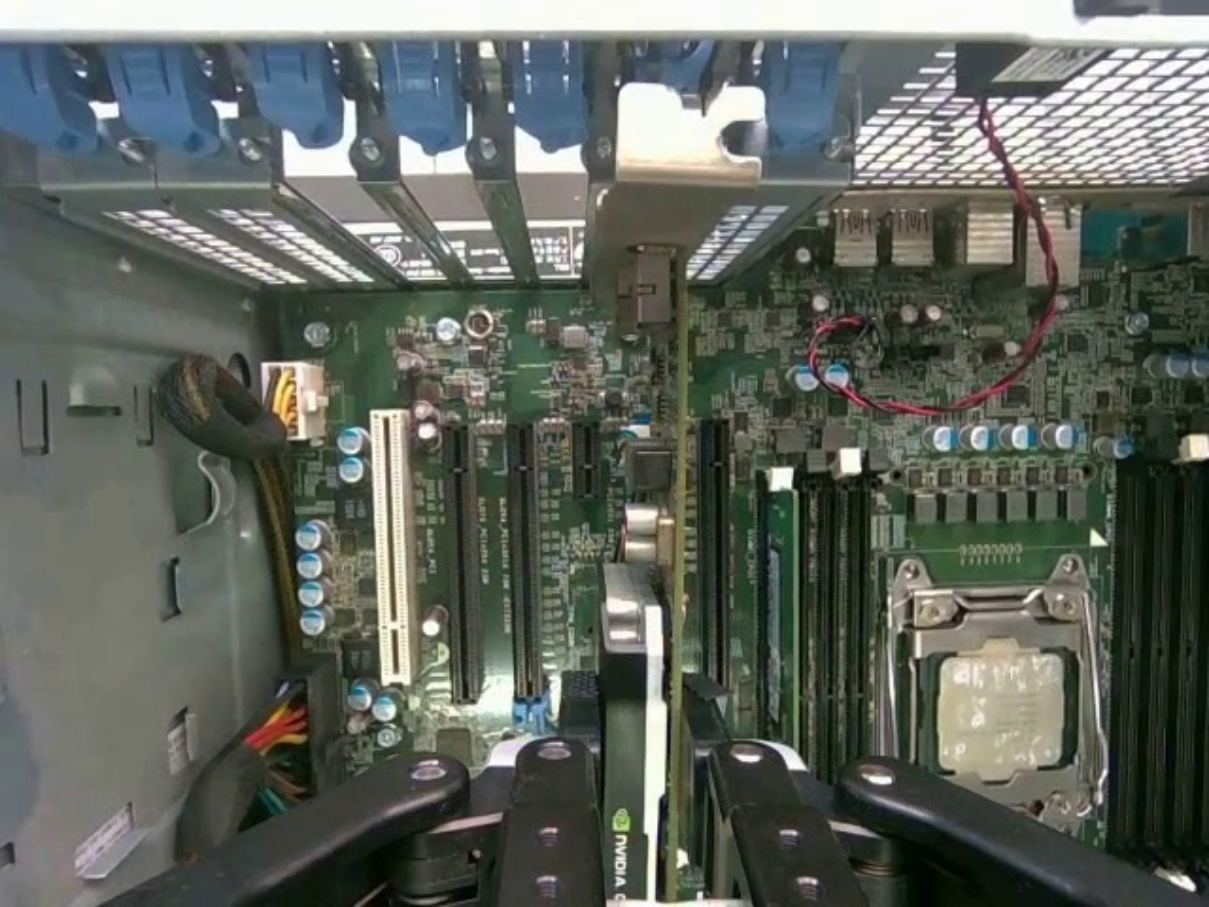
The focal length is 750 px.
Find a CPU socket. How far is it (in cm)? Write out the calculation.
Location: (994, 688)
Endpoints: (887, 696), (1101, 690)
Size in the image = √((1101 - 887)² + (696 - 690)²) = 214 px
Real size ≈ 7.4 cm
Distance from the camera = focal length · real size / size in the image = 750 · 7.4 / 214 = 25.9 cm
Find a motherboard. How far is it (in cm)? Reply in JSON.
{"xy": [907, 376], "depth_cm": 24.5}
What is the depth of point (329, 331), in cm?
23.7
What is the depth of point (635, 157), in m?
0.12
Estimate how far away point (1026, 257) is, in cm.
21.6
